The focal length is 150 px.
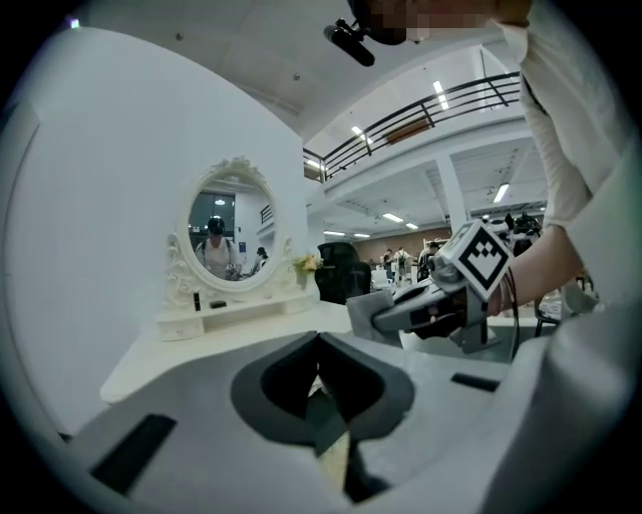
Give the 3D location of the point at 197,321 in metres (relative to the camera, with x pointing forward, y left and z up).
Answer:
(0.447, 0.464, -0.247)

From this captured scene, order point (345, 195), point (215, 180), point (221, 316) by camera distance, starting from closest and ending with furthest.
point (221, 316) → point (215, 180) → point (345, 195)

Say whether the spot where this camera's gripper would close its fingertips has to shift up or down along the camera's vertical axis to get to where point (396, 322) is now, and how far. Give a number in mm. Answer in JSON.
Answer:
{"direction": "down", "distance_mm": 36}

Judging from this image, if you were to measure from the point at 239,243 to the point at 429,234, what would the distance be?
6483 millimetres

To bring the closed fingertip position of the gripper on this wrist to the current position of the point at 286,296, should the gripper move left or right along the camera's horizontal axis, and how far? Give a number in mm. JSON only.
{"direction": "left", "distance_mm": 186}

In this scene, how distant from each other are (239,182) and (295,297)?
706 millimetres

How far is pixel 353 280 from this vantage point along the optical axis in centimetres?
94.8

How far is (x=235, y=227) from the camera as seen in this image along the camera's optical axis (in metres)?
0.720

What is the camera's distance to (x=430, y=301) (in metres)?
0.156

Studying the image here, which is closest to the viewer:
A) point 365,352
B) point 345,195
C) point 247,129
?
point 365,352

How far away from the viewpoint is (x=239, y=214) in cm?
73.7

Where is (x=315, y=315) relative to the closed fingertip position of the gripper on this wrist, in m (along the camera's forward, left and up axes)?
(0.590, 0.032, -0.235)

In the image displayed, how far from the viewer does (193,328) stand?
0.431 meters

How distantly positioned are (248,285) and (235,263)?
5.14 inches

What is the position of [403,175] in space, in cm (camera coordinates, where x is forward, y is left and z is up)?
(225.4, -145.9, 142.4)

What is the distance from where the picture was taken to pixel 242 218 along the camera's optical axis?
749mm

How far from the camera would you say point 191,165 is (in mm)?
535

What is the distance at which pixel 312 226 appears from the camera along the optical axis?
4.664 metres

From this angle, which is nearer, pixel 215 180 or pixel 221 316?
pixel 221 316

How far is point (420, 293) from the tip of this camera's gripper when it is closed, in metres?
0.169

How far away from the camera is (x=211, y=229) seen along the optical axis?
0.633m

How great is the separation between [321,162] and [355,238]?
2.890m

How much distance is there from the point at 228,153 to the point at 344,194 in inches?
109.06

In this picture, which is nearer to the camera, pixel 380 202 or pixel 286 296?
pixel 286 296

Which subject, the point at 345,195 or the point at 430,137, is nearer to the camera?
the point at 430,137

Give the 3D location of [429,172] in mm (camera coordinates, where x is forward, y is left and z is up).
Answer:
(2468, -2260, 1742)

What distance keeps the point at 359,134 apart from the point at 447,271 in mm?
3820
